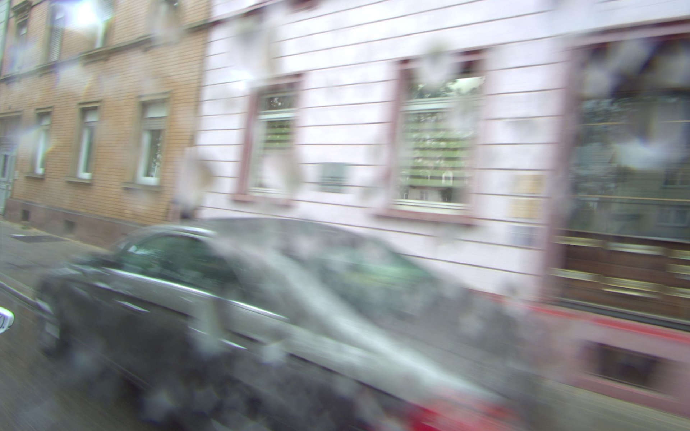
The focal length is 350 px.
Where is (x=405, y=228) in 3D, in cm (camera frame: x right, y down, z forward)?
(76, 4, 461)

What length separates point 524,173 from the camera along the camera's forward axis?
12.9 ft

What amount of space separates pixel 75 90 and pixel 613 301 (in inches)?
502

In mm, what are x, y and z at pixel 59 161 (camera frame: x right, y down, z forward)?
(-8105, -1740, 10007)

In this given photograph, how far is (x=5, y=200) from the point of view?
1155cm

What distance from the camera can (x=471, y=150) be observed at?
447 cm

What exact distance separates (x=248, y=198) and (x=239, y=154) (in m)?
0.83

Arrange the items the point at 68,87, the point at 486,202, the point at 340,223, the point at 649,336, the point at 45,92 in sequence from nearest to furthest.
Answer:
the point at 649,336
the point at 486,202
the point at 340,223
the point at 68,87
the point at 45,92

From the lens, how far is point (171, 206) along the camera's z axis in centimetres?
610

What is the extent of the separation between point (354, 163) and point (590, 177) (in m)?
4.06

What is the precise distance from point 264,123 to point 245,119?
1.08 feet

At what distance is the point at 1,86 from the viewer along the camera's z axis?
1285cm

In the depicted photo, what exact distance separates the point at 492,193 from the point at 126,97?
852cm

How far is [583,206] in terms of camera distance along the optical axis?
595cm

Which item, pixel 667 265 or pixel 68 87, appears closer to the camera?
pixel 667 265

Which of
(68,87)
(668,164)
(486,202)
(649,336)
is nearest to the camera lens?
(649,336)

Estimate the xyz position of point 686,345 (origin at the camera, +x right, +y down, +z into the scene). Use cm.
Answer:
(297, 101, 309)

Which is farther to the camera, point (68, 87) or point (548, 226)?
point (68, 87)

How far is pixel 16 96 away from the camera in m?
12.0

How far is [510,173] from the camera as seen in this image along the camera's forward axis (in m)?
4.02

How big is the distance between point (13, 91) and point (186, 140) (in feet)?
33.1

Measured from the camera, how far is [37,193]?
10667 millimetres

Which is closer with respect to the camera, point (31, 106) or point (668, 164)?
point (668, 164)
